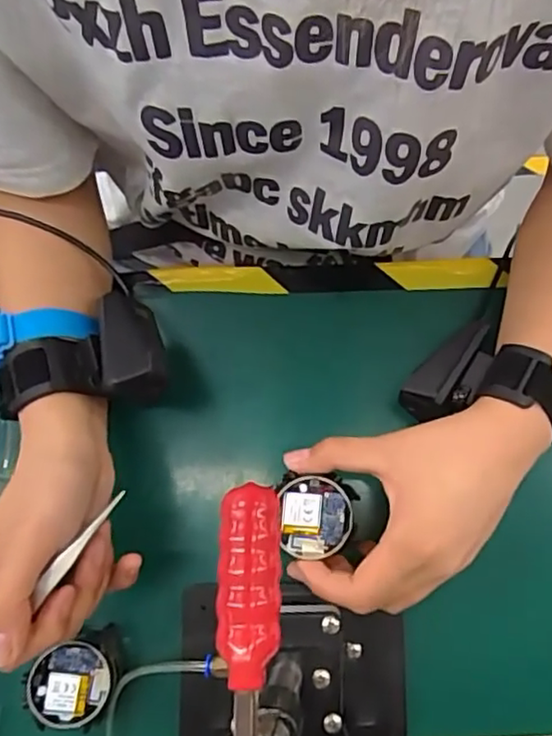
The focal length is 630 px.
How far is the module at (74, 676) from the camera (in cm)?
35.9
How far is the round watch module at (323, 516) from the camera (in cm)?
34.8
